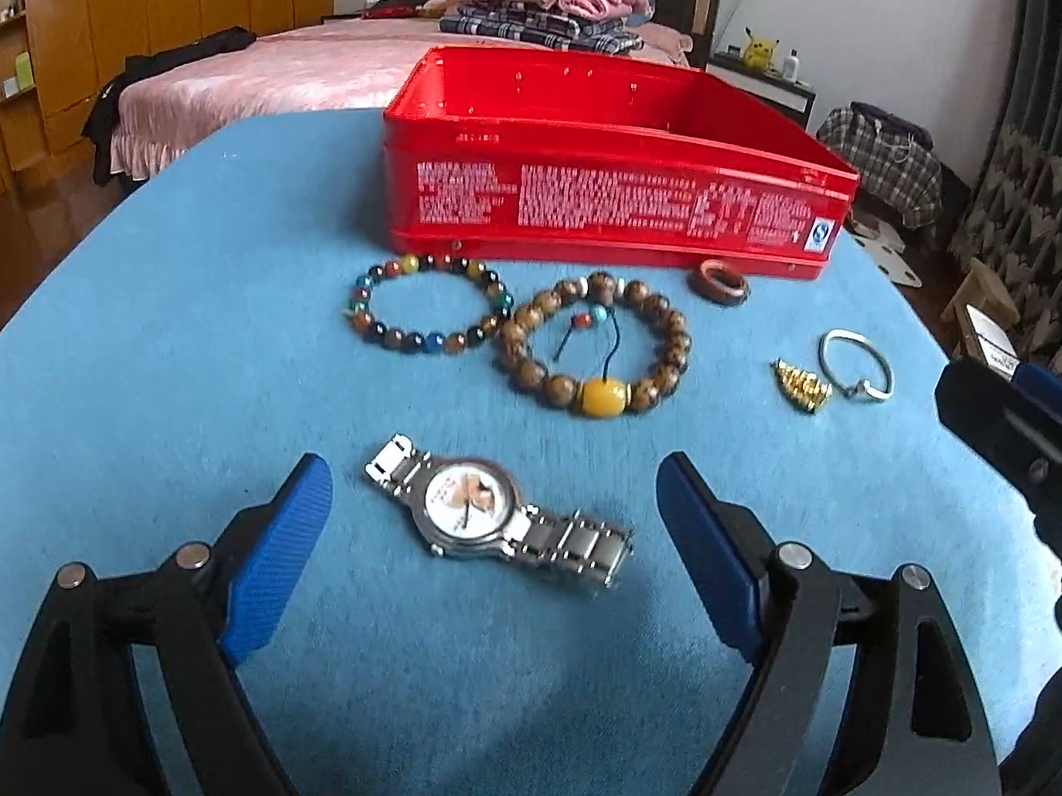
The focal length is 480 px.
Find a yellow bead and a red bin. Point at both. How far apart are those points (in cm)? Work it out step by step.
Yellow bead: pixel (606, 398), depth ≈ 15.1 cm
Red bin: pixel (515, 153), depth ≈ 18.3 cm
Gap in the image plane ≈ 9.8 cm
Depth gap = 18.3 − 15.1 = 3.2 cm
Distance = √(gap in the image plane² + depth gap²) = √(9.8² + 3.2²) = 10.3 cm
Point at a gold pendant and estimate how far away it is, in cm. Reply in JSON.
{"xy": [803, 387], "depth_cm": 16.1}
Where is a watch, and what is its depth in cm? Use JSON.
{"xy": [468, 506], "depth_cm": 12.2}
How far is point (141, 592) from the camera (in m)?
0.056
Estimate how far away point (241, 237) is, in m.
0.230
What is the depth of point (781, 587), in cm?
6.1
